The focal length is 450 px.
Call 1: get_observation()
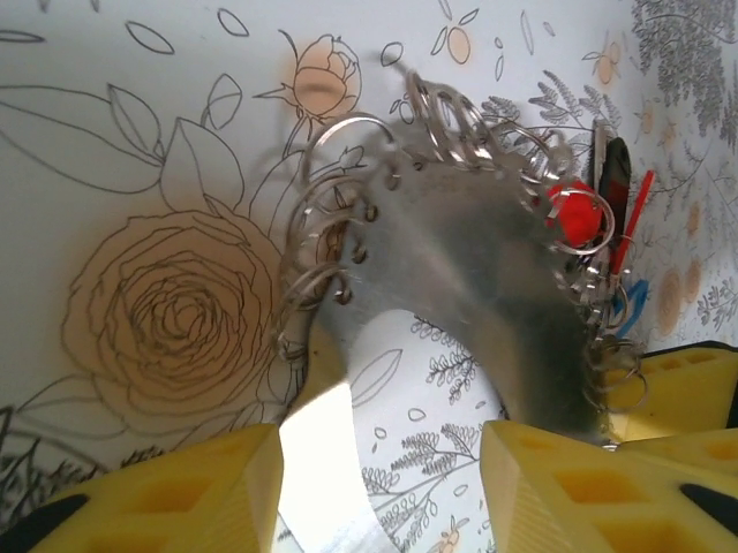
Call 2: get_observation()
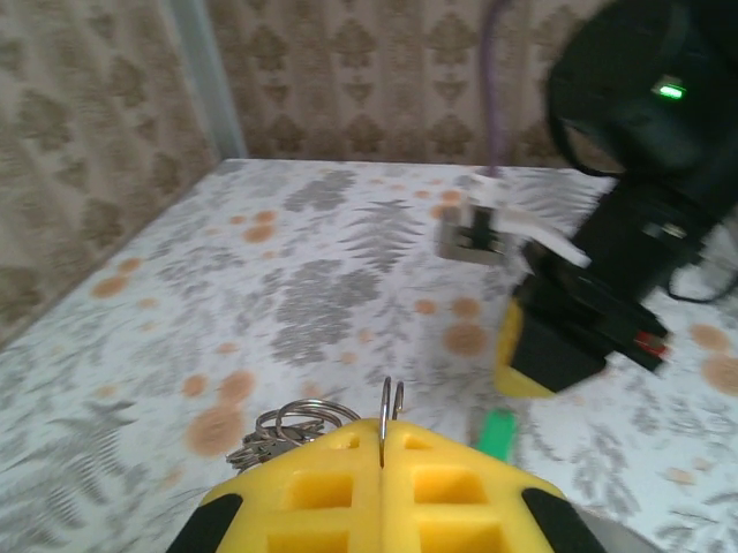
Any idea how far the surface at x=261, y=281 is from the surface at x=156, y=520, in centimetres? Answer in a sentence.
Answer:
The straight-line distance between the surface at x=261, y=281 and the surface at x=156, y=520 is 25.2 centimeters.
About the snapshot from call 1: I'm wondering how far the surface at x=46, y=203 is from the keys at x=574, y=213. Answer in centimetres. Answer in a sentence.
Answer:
The direct distance between the keys at x=574, y=213 and the surface at x=46, y=203 works out to 15.2 centimeters.
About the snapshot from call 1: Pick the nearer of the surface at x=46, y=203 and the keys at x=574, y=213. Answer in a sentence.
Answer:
In the comparison between the surface at x=46, y=203 and the keys at x=574, y=213, the closer to the camera is the surface at x=46, y=203.
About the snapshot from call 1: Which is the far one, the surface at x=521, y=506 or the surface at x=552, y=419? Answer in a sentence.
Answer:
Seen from the camera, of the surface at x=521, y=506 and the surface at x=552, y=419 the further one is the surface at x=552, y=419.
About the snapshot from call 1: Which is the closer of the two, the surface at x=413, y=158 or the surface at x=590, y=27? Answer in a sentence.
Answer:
For the surface at x=413, y=158 versus the surface at x=590, y=27, closer to the camera is the surface at x=413, y=158.
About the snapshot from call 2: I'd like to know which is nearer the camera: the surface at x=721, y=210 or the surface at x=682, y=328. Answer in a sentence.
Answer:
Looking at the surface at x=721, y=210 and the surface at x=682, y=328, the camera sits closer to the surface at x=721, y=210.
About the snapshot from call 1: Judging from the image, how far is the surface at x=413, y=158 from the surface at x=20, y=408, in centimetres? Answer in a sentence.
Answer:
Measured in 3D, the distance from the surface at x=413, y=158 to the surface at x=20, y=408 is 9.4 centimeters.
